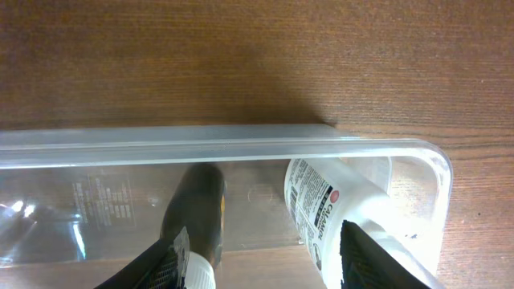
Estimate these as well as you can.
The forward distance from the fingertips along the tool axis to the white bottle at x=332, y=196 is 4 cm.
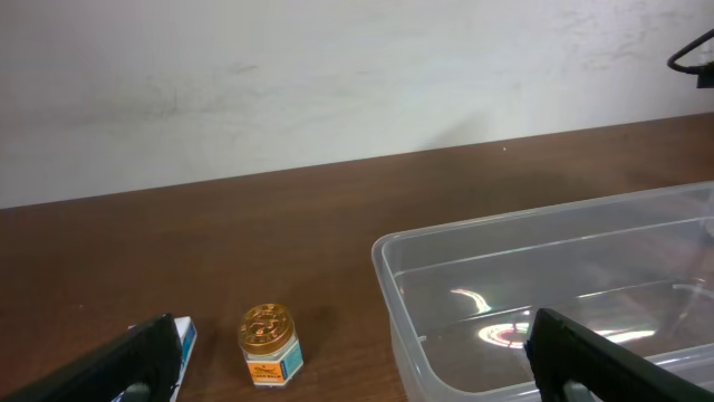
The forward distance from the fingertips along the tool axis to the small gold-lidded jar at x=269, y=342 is 11 cm.
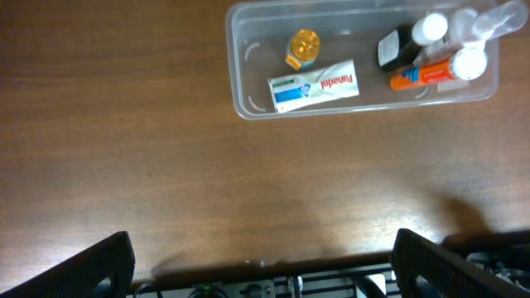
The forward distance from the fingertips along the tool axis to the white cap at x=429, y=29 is 25 cm.
